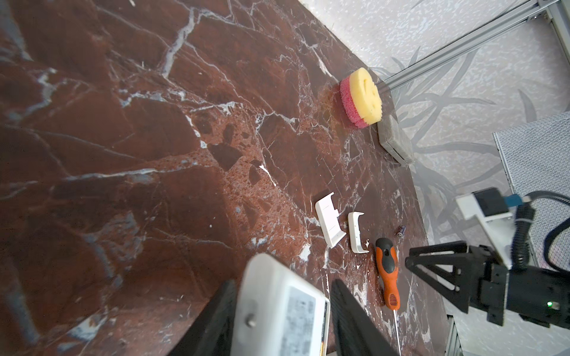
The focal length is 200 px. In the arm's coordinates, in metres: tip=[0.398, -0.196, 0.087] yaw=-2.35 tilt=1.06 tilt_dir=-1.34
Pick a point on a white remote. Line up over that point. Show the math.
White remote: pixel (278, 317)
Going straight down, the gripper lands at: (282, 292)
Error right in the picture ≈ -0.007 m
Error up in the picture ≈ -0.007 m
Picture right, in the arm's axes = (cos(yaw), sin(yaw)) = (cos(-2.35), sin(-2.35)) = (-0.703, -0.711)
Picture up, in the arm's axes = (-sin(yaw), cos(yaw)) = (0.711, -0.703)
Move = error right × picture right + error up × picture up = -0.007 × (-0.703, -0.711) + (-0.007) × (0.711, -0.703) = (0.000, 0.010) m
New position = tip + move = (0.398, -0.196) + (0.000, 0.010) = (0.398, -0.186) m
Length of the move = √(0.000² + 0.010²) = 0.010 m
Already lined up (within 0.02 m)? 0.010 < 0.02, so yes
